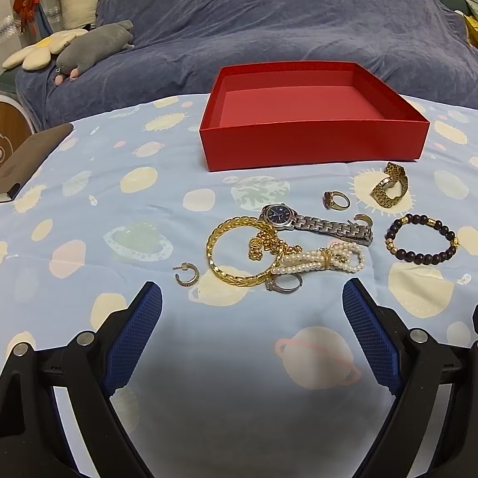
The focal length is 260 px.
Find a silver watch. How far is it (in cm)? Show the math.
Location: (315, 223)
Endpoints: (260, 213), (371, 232)
Apparent size = sqrt((371 - 260)^2 + (232 - 213)^2) = 113 px
Physical size ≈ 9.1 cm
Depth = focal length * physical size / apparent size = 260 * 9.1 / 113 = 20.9 cm
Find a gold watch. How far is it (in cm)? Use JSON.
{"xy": [390, 185], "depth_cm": 22.6}
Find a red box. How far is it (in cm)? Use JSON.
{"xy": [313, 142], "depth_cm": 23.8}
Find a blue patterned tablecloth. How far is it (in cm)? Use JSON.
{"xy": [85, 252], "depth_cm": 19.9}
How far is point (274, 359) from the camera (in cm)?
13.6
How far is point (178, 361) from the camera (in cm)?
13.7
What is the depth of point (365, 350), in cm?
8.6
